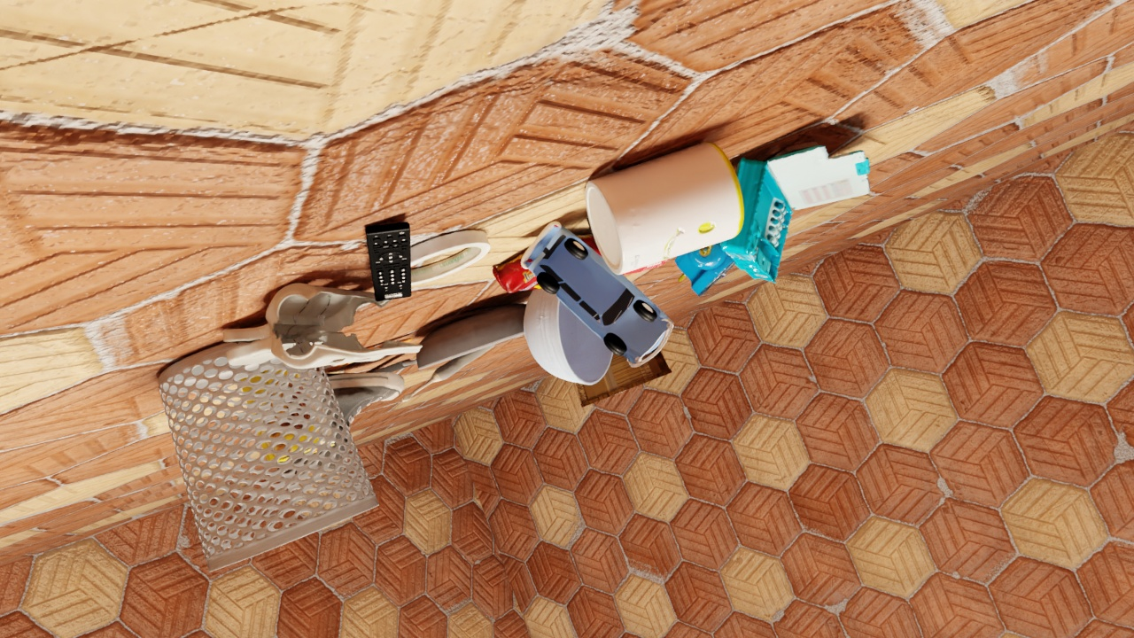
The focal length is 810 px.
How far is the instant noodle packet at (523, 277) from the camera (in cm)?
86.1
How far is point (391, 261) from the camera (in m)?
0.615
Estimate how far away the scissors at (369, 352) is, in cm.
102.0
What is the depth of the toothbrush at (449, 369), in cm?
117.6
